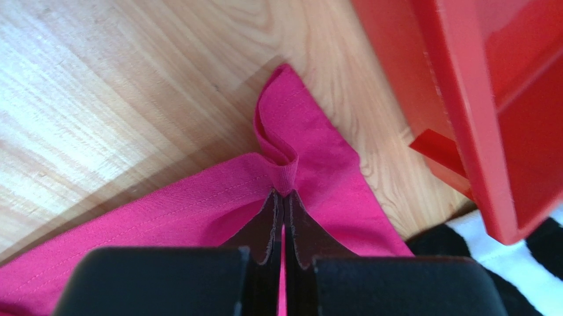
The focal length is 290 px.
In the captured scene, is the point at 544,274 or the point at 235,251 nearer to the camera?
the point at 235,251

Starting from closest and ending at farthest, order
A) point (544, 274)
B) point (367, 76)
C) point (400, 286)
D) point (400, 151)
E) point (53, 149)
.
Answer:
1. point (400, 286)
2. point (53, 149)
3. point (367, 76)
4. point (400, 151)
5. point (544, 274)

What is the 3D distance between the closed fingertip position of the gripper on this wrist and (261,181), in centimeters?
1.9

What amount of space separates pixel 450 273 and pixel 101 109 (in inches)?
5.64

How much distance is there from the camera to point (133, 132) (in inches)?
5.38

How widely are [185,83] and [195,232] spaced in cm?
8.6

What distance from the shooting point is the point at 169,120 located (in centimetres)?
14.1

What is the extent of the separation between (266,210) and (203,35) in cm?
8.6

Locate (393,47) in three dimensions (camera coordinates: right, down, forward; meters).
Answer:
(0.056, -0.059, 0.147)

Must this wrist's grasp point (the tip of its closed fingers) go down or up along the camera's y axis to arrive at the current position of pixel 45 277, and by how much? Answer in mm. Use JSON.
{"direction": "down", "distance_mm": 41}

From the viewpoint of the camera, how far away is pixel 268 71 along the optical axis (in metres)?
0.15

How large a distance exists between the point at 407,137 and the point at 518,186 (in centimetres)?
8.4

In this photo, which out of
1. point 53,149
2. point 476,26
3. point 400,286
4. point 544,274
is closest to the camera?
point 400,286

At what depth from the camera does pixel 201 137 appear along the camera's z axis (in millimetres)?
152

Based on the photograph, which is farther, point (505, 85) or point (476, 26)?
point (505, 85)

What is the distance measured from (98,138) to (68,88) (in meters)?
0.02

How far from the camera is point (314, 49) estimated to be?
15.7 centimetres

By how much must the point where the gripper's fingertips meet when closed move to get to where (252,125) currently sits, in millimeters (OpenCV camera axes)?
(-18, -39, 12)

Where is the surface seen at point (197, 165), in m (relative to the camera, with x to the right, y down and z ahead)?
(-0.049, 0.003, 0.158)

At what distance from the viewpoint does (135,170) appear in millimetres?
145

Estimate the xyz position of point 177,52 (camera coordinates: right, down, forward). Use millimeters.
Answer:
(-50, -49, 130)

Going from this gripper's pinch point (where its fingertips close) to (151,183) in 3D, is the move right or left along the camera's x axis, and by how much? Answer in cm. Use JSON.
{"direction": "left", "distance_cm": 7.0}

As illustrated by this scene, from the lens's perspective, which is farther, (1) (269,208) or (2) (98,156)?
(2) (98,156)

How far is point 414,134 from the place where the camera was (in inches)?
8.51

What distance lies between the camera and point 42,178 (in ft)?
0.42

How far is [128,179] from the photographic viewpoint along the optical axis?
0.476ft

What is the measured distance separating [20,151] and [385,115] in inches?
7.95
